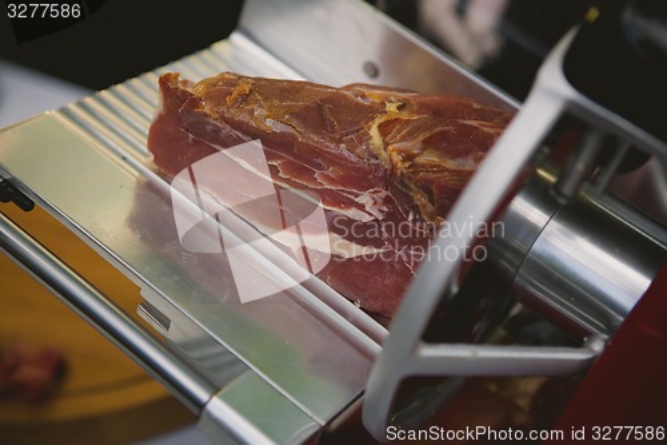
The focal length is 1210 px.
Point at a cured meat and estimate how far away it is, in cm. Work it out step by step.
Location: (340, 161)
Edge pixels: (162, 102), (455, 198)
Span in the image = √((455 - 162)² + (198 - 102)²) = 308 px
True span ≈ 22.0 cm
Distance from the camera = focal length × true span / span in the image = 1210 × 22.0 / 308 = 86.4 cm
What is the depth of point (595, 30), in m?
0.66
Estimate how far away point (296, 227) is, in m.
0.88
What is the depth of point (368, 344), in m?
0.83
